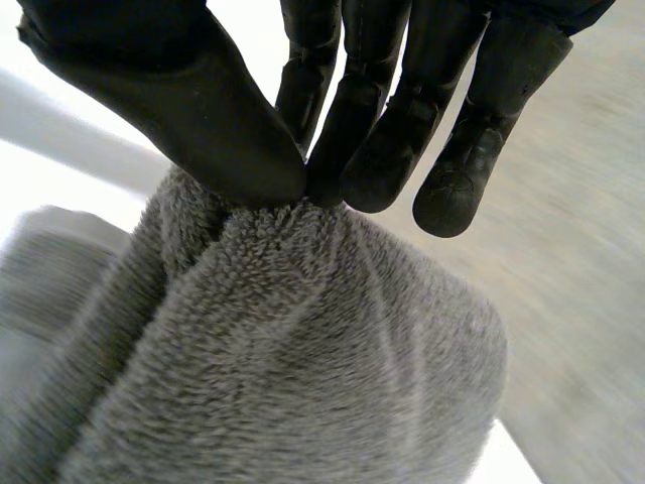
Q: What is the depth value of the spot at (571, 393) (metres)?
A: The spot at (571, 393) sits about 0.507 m away.
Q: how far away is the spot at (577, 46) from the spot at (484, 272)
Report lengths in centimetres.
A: About 39.2 cm, straight-line.
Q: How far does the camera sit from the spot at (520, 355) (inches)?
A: Its depth is about 22.0 in.
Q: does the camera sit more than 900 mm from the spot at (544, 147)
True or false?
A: false
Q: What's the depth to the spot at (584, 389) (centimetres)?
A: The depth is 50.0 cm.
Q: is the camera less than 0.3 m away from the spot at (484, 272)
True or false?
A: false
